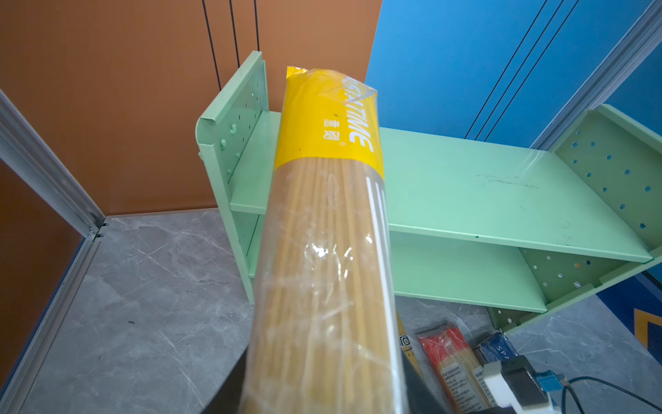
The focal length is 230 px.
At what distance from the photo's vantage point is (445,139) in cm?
38.2

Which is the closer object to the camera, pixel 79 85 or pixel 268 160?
pixel 268 160

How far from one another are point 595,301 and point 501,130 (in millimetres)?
436

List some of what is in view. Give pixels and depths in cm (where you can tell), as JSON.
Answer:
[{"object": "yellow pasta pack", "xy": [322, 215]}, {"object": "light green shelf", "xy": [483, 186], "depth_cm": 31.5}]

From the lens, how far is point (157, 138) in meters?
0.46

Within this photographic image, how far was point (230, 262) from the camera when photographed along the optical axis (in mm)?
505

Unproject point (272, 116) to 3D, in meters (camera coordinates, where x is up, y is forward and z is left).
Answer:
(0.129, 0.371, 0.080)

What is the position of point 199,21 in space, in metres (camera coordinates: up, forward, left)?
(0.256, 0.350, 0.186)

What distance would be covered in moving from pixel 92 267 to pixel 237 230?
41.0 centimetres

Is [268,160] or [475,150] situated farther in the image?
[475,150]

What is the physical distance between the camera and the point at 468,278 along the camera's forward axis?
1.296ft

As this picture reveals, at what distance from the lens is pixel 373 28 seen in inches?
15.83

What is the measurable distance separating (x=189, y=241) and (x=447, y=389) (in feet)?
1.86

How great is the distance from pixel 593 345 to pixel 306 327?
731 mm

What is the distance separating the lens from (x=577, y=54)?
51.5cm

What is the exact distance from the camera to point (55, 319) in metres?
0.40

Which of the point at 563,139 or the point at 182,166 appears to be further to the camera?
the point at 182,166

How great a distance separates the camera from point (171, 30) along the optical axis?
1.151ft
